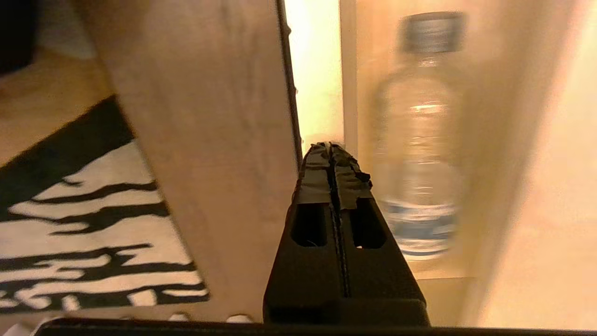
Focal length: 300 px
<question>Between the spot at pixel <249, 135> and the spot at pixel <190, 220>, which is further from where the shot was taken? Return JSON.</question>
<answer>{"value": "spot at pixel <190, 220>"}</answer>
<question>Depth estimate for the spot at pixel <98, 24>, please. Give it in inches. Return JSON.</question>
<answer>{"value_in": 19.1}</answer>
<question>Does the spot at pixel <258, 21> appear closer to the camera than the spot at pixel <146, 115> in this picture? Return JSON.</question>
<answer>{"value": true}</answer>
<question>Is the camera more than 30 inches away from the spot at pixel <152, 22>? Return JSON.</question>
<answer>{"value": false}</answer>
<question>Roughly how far is the spot at pixel <152, 22> from the spot at pixel <258, 21> in the actual scene? Give it in inches. Return JSON.</question>
<answer>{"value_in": 6.8}</answer>
